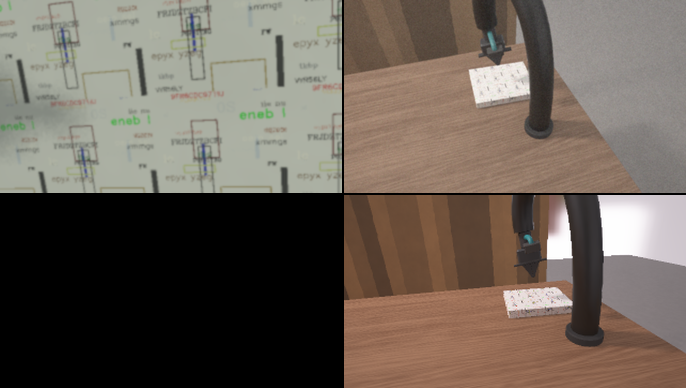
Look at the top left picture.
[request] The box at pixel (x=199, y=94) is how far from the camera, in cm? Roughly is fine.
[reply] 17
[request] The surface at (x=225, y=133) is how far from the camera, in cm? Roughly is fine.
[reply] 18
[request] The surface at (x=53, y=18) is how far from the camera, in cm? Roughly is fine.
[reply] 17
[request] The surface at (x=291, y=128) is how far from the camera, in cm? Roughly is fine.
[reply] 17
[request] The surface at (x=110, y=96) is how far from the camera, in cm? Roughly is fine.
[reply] 18
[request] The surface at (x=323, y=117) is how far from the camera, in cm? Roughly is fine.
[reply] 17
